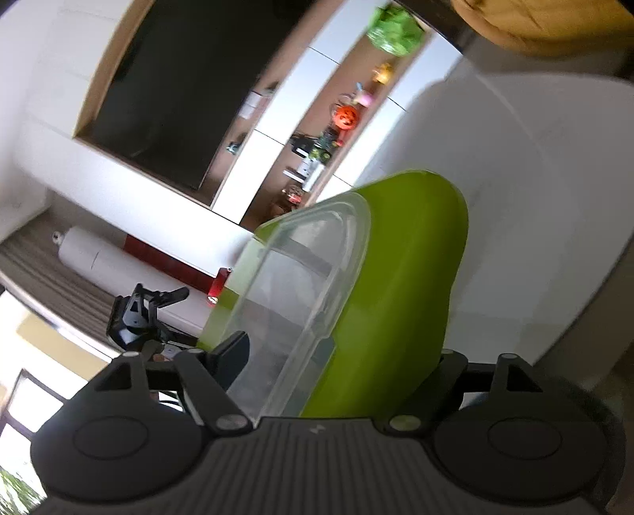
Query: Is the surface at (223, 100) or the surface at (235, 230) the nearer one? Tell me briefly.
Result: It looks like the surface at (223, 100) is nearer.
Query: Is the surface at (201, 65) or the surface at (322, 101) the nearer one? Tell me briefly.
Result: It looks like the surface at (201, 65) is nearer.
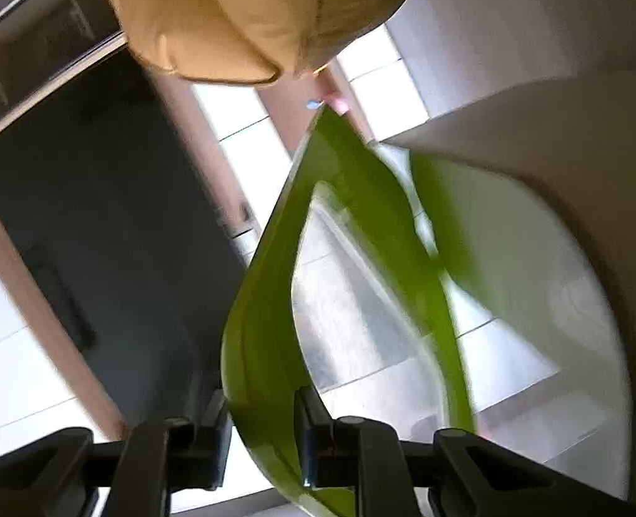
Query: Is the surface at (146, 394) or the surface at (44, 30) the nearer one? Tell me briefly.
Result: It looks like the surface at (44, 30) is nearer.
